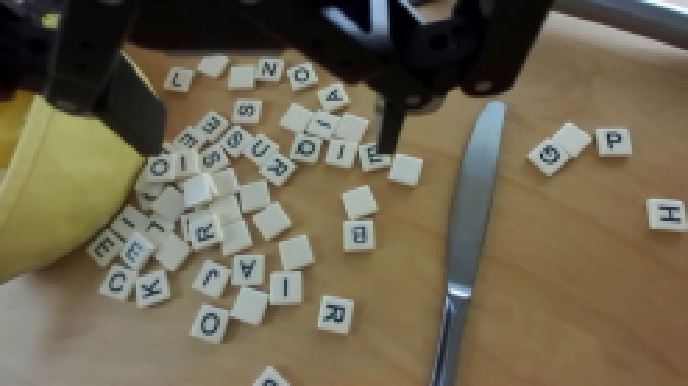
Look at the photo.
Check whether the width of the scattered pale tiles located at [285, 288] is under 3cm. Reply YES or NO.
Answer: YES
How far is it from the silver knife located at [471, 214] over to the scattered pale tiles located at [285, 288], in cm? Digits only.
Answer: 12.3
